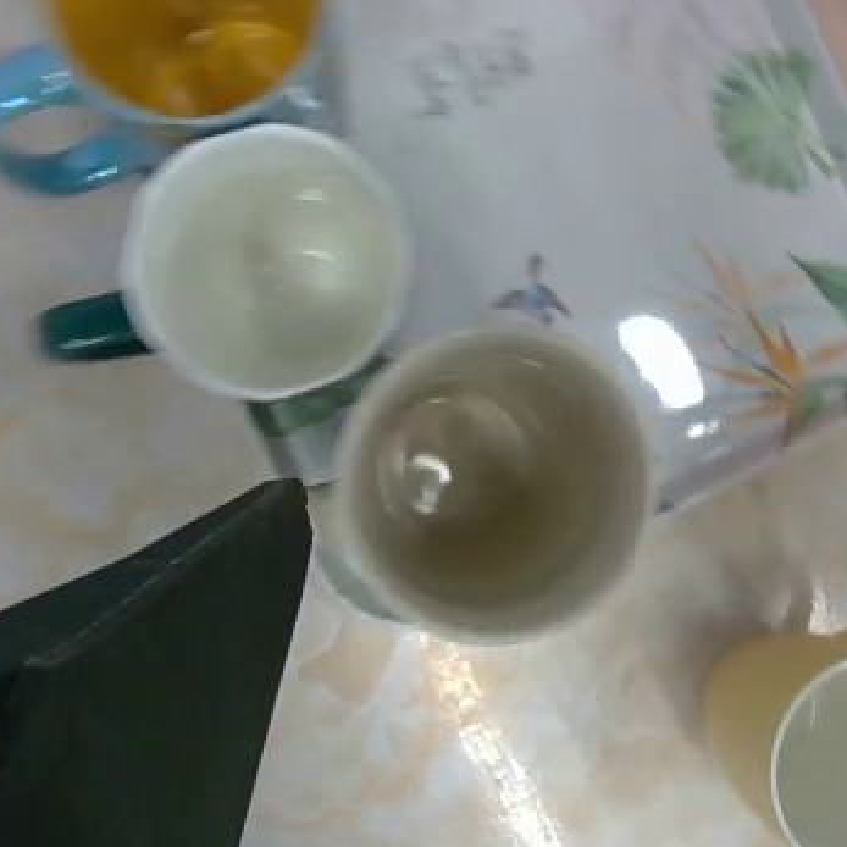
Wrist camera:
(1) is the floral tray at (633,120) down or up from the green handle in the frame
Solution: up
(2) Is the beige mug down or up from the floral tray at (633,120), going by the image?
Solution: down
(3) From the camera's point of view, does the floral tray at (633,120) need to move closer or farther to get to the green handle?
Solution: closer
(4) Horizontally in the image, is the floral tray at (633,120) on the left or the right of the beige mug?
Solution: right
(5) Tell me whether the floral tray at (633,120) is left or right of the green handle in the image.
Solution: right
